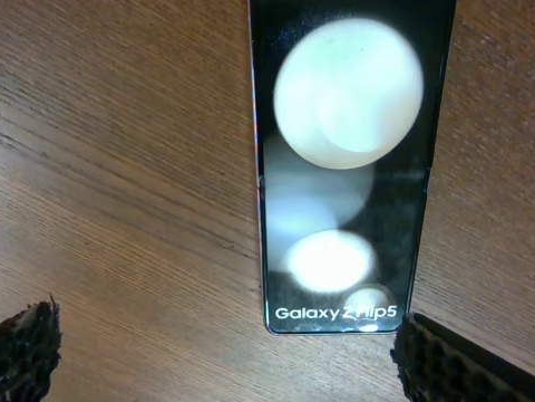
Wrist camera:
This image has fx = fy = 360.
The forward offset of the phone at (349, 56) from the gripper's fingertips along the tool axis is 73 millimetres.
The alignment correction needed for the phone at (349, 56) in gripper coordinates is 43 millimetres right and 62 millimetres up.
